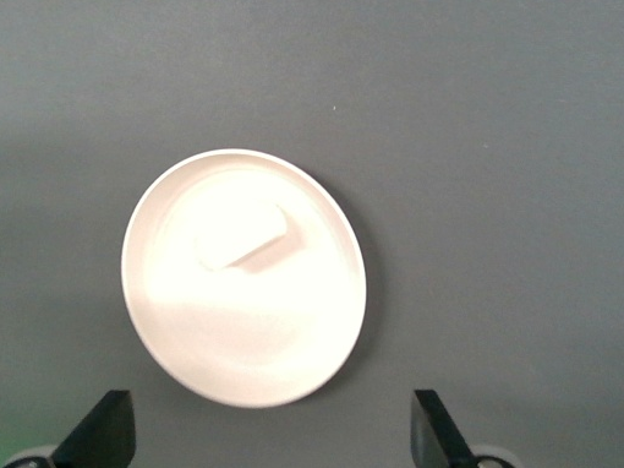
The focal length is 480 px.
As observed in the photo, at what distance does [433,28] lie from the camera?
32.2 centimetres

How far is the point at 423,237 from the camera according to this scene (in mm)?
343

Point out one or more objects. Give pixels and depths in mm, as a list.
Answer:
- bun [248,244]: 340 mm
- plate [175,349]: 384 mm

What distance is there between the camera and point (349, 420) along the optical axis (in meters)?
0.375

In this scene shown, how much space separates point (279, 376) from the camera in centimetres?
36.5

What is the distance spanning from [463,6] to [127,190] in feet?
0.948

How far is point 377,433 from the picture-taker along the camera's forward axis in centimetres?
37.1

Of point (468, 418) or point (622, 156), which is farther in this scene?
point (468, 418)

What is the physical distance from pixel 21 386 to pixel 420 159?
42.7 cm

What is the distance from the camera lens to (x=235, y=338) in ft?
1.246

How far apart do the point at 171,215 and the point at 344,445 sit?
9.05 inches

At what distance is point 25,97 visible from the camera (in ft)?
1.318

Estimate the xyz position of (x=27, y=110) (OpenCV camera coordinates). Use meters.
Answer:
(-0.249, -0.107, 0.403)

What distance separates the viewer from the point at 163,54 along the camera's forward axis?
0.368 meters

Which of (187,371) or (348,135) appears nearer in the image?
(348,135)

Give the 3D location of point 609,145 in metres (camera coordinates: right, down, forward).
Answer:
(0.191, -0.057, 0.309)

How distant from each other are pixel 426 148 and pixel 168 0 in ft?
0.744

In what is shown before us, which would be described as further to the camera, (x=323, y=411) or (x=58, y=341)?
(x=58, y=341)
